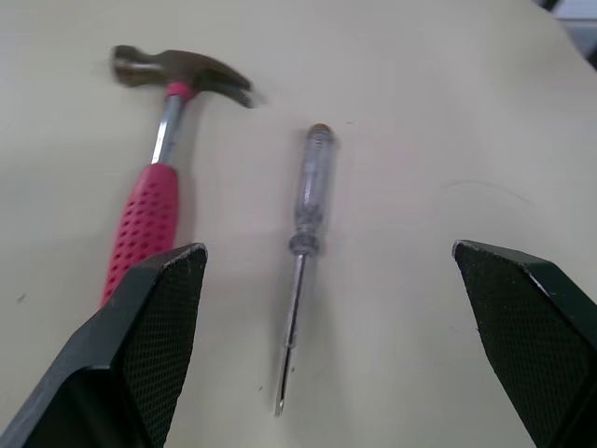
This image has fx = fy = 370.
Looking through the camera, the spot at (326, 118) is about 7.6 in away.
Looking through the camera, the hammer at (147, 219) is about 5.5 in away.
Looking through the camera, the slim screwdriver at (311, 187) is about 6.3 in away.
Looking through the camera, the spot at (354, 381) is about 5.2 in away.
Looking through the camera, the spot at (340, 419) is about 4.9 in away.
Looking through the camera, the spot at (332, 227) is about 6.3 in away.
